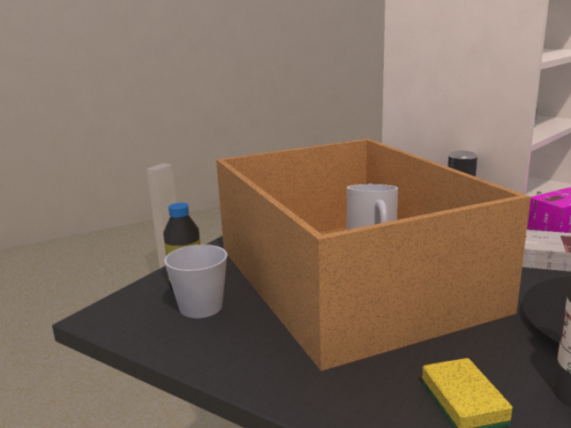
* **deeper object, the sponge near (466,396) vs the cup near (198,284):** cup
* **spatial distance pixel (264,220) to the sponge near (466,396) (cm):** 34
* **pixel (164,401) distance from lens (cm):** 204
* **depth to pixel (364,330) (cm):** 67
